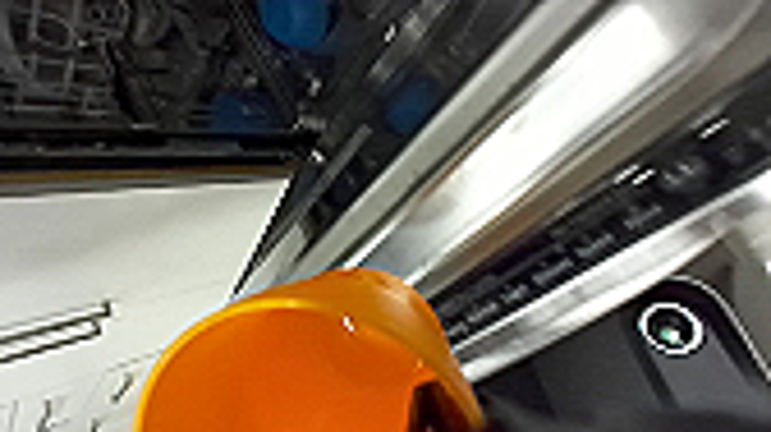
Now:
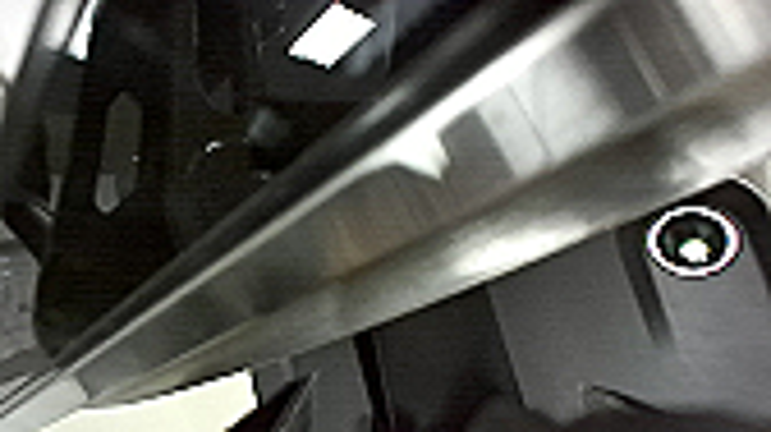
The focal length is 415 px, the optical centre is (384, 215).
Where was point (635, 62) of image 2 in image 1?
moved
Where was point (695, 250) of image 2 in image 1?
[671, 334]
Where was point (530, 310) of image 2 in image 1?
[565, 380]
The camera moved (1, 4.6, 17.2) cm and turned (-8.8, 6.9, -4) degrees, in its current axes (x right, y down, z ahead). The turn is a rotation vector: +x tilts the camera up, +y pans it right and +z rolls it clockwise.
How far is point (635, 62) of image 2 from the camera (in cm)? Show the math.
In image 1: it moved, so can't triangulate
Estimated depth ≈ 6.6 cm
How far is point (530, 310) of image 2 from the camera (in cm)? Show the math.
In image 1: (565, 380)
Lens distortion: small
With the camera's turn undone = (565, 380) rotated by (8.8, -6.9, 4) degrees = (493, 314)
Parallax in x = 493 - 530 = -37 px
Pixels from centre = 493 - 384 = 109 px
Depth = (focal length * move right - pixels from centre * move ahead) / parallax = (415 * 1 - 109 * 17.2) / (-37) = (415 - 1874.8) / (-37) = -1459.8 / (-37) = 39.5 cm
